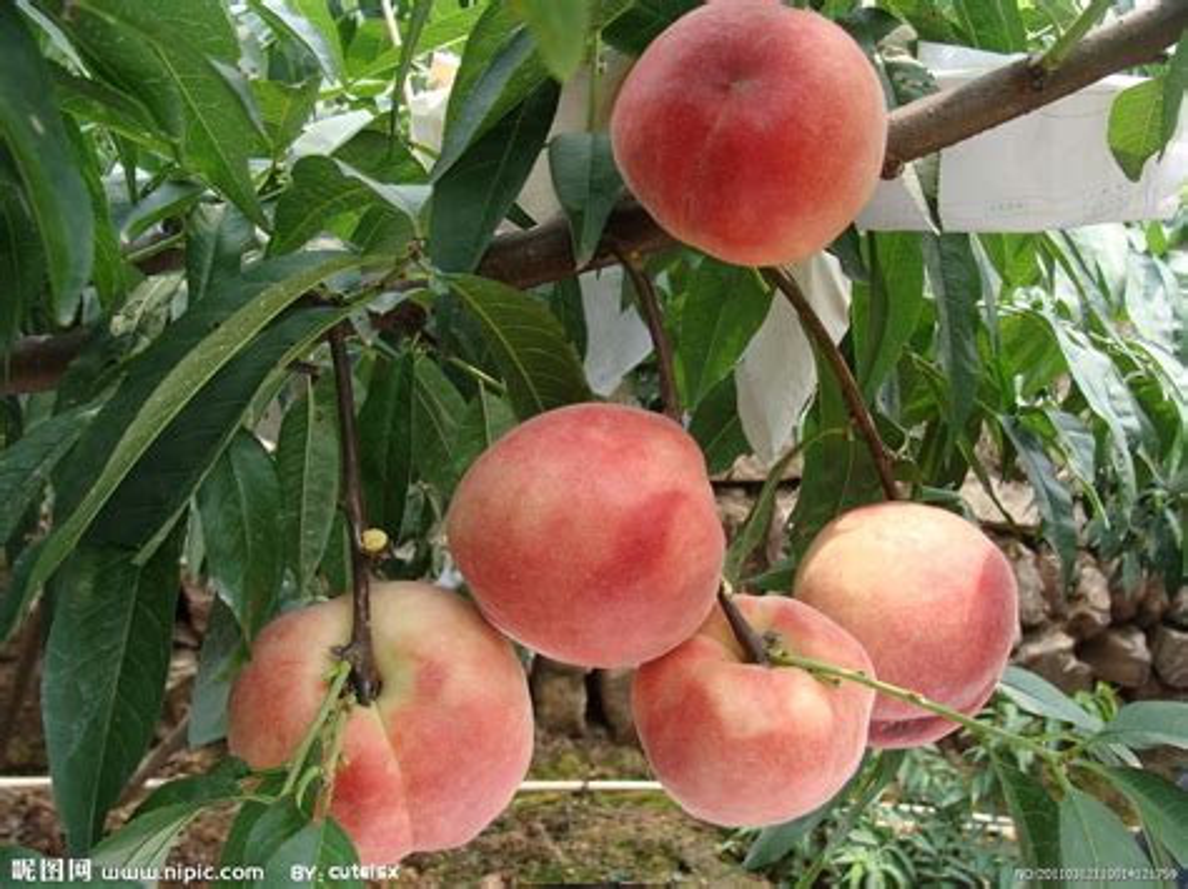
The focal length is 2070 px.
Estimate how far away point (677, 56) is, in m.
0.53
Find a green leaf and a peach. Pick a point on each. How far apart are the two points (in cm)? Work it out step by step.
Green leaf: pixel (171, 389), depth ≈ 50.6 cm
Peach: pixel (409, 724), depth ≈ 52.9 cm
Difference in the image plane ≈ 10.2 cm
Depth difference = 52.9 - 50.6 = 2.3 cm
Distance = sqrt(difference in the image plane^2 + depth difference^2) = sqrt(10.2^2 + 2.3^2) = 10.5 cm
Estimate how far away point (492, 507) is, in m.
0.53
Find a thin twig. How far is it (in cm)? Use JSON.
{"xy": [357, 527], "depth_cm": 55.0}
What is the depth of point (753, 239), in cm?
52.8
